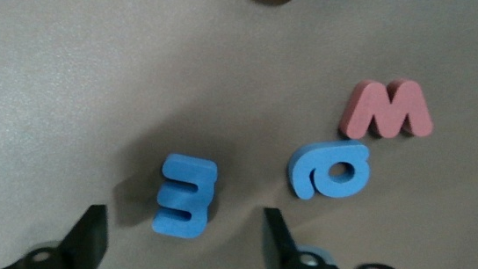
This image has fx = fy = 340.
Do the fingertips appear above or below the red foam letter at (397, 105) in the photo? Below
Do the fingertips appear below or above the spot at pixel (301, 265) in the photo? Above
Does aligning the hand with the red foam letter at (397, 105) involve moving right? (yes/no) Yes
